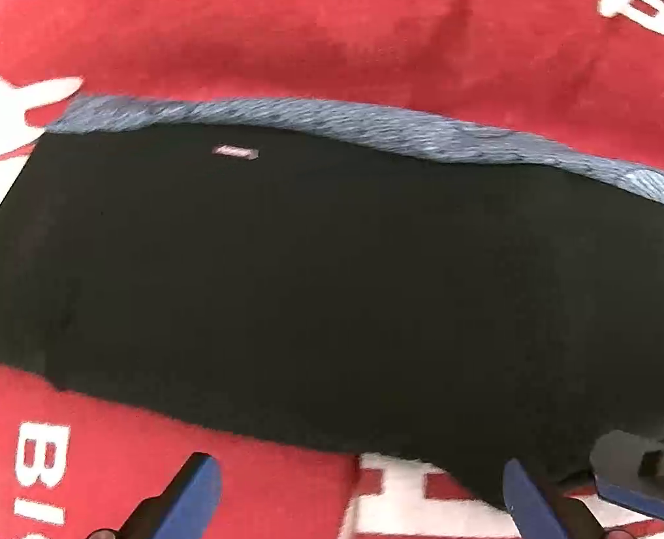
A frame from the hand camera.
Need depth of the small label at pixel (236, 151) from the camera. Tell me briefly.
Roughly 22.9 centimeters from the viewpoint.
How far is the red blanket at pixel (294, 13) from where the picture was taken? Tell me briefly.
It's roughly 22.9 centimeters from the lens.
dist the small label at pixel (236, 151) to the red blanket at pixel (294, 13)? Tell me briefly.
My estimate is 10.6 centimeters.
